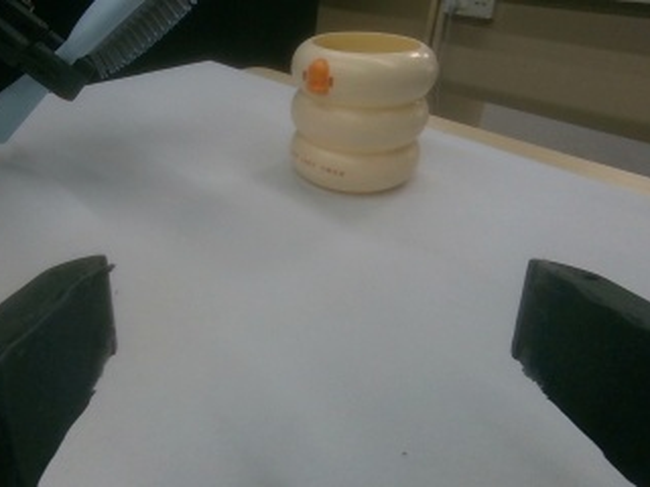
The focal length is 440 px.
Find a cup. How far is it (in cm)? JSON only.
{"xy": [362, 74], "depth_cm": 27.9}
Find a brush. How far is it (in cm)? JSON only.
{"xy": [120, 25], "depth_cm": 30.1}
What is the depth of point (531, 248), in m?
0.28
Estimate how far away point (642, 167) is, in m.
1.37
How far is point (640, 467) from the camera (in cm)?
6.6
